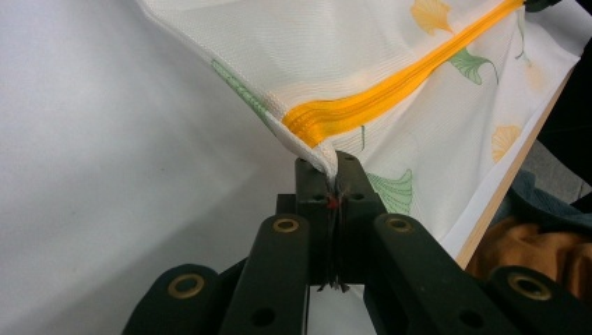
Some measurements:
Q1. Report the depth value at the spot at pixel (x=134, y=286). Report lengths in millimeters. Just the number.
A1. 102

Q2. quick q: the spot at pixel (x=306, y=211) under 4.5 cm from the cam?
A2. no

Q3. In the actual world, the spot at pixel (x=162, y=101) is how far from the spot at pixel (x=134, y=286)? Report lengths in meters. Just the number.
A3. 0.076

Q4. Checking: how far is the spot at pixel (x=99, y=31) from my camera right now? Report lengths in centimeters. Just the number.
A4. 13.3

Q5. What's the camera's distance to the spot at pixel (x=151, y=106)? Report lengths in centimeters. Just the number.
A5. 12.9

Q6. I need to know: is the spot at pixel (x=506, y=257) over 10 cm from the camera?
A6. yes

